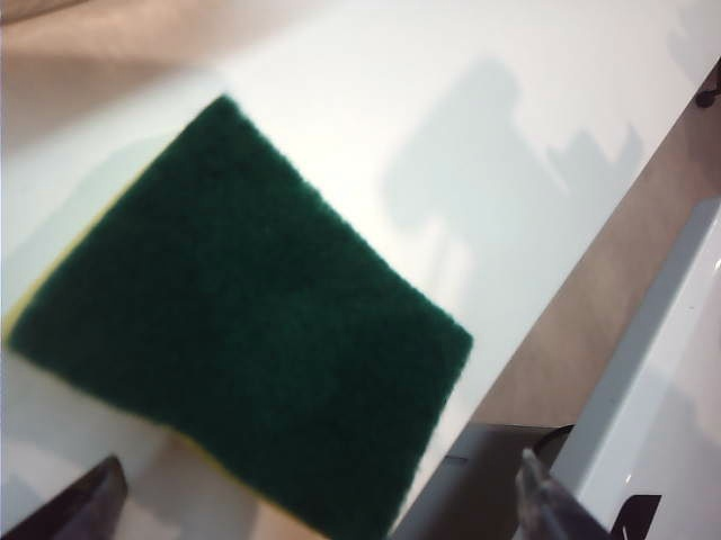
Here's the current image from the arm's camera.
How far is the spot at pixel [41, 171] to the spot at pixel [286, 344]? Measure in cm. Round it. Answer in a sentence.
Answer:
distance from the spot at pixel [41, 171] to the spot at pixel [286, 344] is roughly 7 cm
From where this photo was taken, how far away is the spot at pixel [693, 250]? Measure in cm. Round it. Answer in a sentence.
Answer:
Looking through the camera, the spot at pixel [693, 250] is about 35 cm away.
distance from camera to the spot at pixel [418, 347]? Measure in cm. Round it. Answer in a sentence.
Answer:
The scene depth at the spot at pixel [418, 347] is 15 cm.
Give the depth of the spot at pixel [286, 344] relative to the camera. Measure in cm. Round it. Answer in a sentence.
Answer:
From the lens, the spot at pixel [286, 344] is about 12 cm away.
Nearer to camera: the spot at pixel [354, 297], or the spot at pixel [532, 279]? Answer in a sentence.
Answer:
Of the spot at pixel [354, 297] and the spot at pixel [532, 279], the one in front from the camera's view is the spot at pixel [354, 297].
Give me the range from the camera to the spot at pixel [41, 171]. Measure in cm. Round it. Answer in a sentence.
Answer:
The spot at pixel [41, 171] lies at roughly 12 cm from the camera.
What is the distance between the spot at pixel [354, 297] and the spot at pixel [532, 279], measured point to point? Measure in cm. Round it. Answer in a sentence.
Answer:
Measured point to point, the spot at pixel [354, 297] and the spot at pixel [532, 279] are 12 cm apart.
